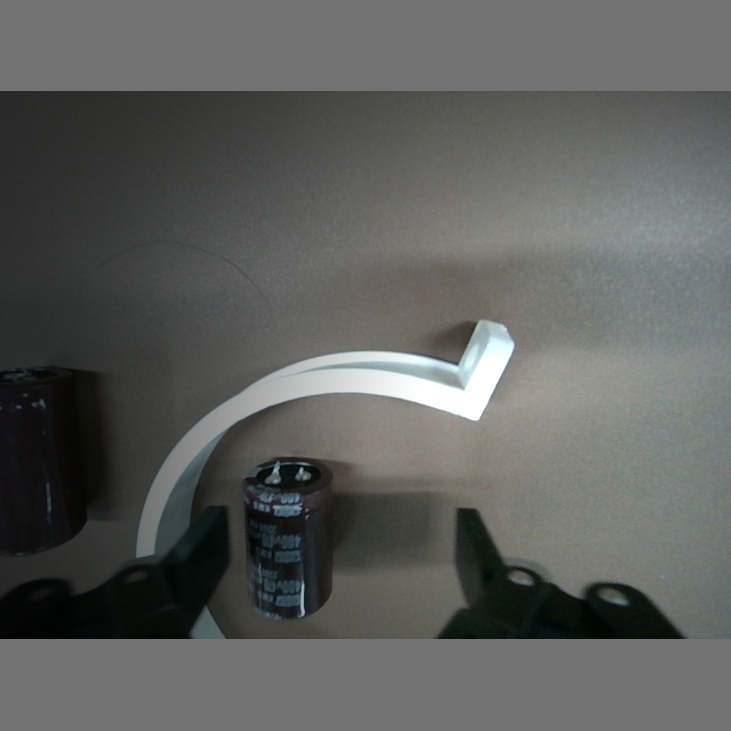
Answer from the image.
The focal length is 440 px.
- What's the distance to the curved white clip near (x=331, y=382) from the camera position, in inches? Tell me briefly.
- That's 5.2 inches.
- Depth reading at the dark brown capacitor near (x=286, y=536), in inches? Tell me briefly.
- Estimated at 5.3 inches.
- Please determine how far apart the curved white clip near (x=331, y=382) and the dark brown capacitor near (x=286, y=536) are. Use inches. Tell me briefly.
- About 1.9 inches.
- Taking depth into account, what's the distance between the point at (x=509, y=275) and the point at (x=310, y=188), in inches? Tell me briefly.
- About 2.8 inches, straight-line.
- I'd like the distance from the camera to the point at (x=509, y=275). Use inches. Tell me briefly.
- 5.7 inches, roughly.
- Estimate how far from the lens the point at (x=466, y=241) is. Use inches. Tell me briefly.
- 5.6 inches or so.
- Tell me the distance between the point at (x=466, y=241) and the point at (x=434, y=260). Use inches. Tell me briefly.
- roughly 0.5 inches
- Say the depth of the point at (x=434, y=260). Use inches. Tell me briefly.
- That's 5.7 inches.
